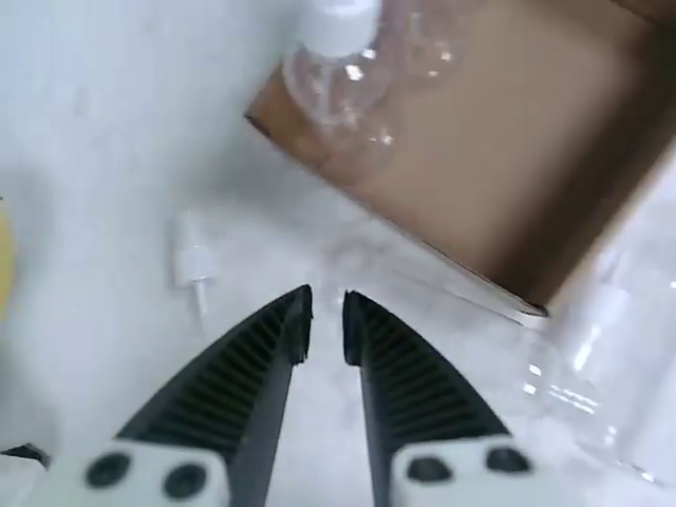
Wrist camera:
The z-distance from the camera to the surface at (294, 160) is 25.1 centimetres.
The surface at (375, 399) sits 9.6 centimetres from the camera.
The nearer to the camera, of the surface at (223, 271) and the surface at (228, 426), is the surface at (228, 426).
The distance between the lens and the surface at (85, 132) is 29.8 centimetres.
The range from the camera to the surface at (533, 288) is 23.7 centimetres.
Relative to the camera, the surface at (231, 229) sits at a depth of 27.3 centimetres.
